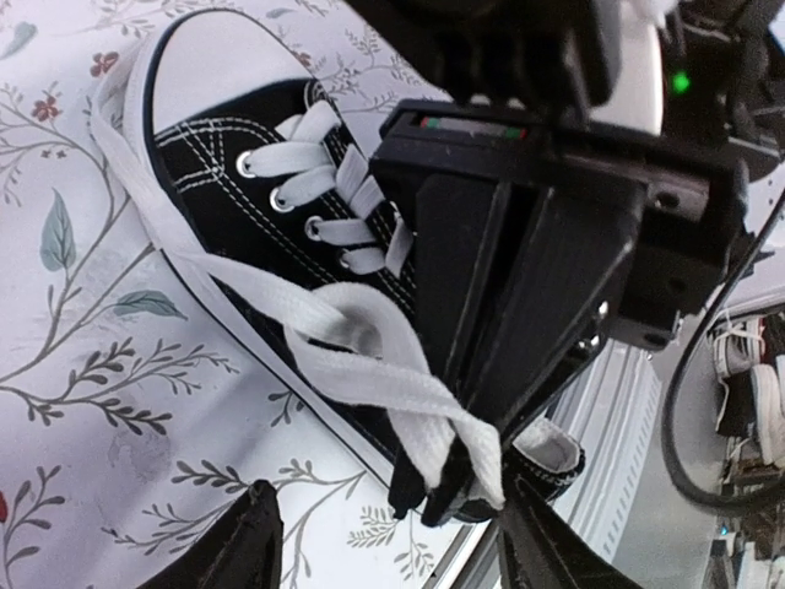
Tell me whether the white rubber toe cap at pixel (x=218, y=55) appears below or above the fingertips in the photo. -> The white rubber toe cap at pixel (x=218, y=55) appears above the fingertips in the photo.
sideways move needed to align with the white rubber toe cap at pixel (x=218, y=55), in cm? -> My estimate is 6.2 centimetres to the left.
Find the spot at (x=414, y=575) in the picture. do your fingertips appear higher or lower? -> In the picture, the fingertips appear higher than the spot at (x=414, y=575).
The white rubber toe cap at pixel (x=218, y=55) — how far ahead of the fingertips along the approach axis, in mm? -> 89 millimetres forward.
